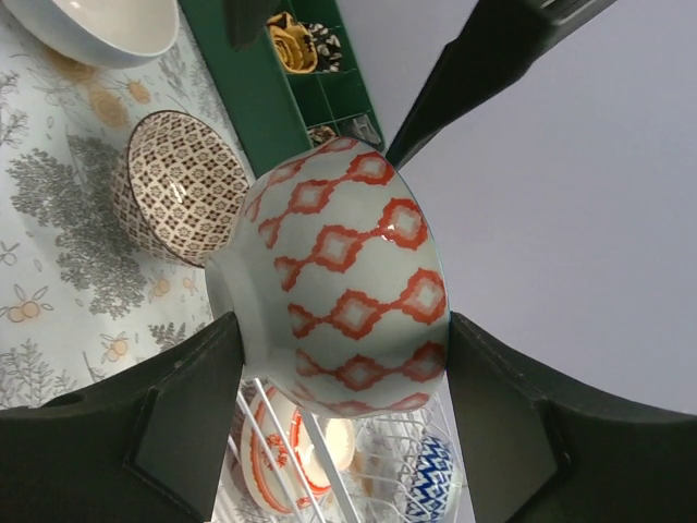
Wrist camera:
[request] What's the z-distance of the spot at <530, 299> from the camera?
[reply] 64.4 cm
[request] What's the z-distance of the spot at <25, 68> from the camera?
[reply] 27.7 cm
[request] What's the z-distance of the spot at <639, 206> from the camera?
[reply] 55.2 cm
[request] What's the z-distance of the spot at <298, 426> from the camera?
[reply] 34.4 cm
[request] What's the z-distance of the spot at <608, 166> from the camera?
[reply] 55.1 cm
[request] What's the z-distance of the spot at <590, 336> from the camera?
[reply] 63.0 cm
[request] The spot at <590, 336> to the spot at <608, 166>, how far?
[reply] 24.8 cm
[request] Checking: how far is the spot at <422, 77> from my camera right now?
[reply] 59.8 cm
